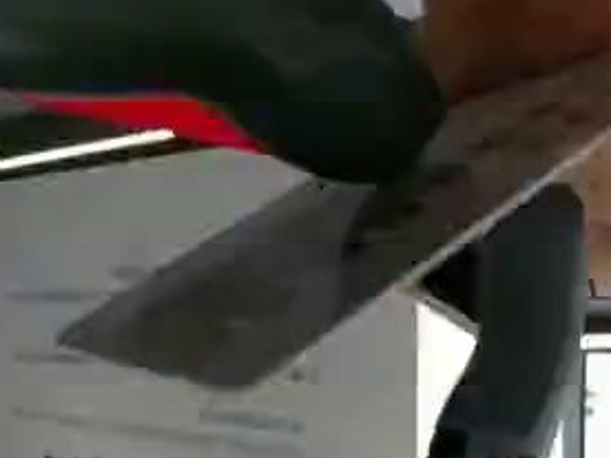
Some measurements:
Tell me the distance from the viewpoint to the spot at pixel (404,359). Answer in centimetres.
about 318.0cm

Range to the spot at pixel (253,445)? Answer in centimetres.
about 367.2cm

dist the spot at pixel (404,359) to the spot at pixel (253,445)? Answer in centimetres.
about 82.2cm

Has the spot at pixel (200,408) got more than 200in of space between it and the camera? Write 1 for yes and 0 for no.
0

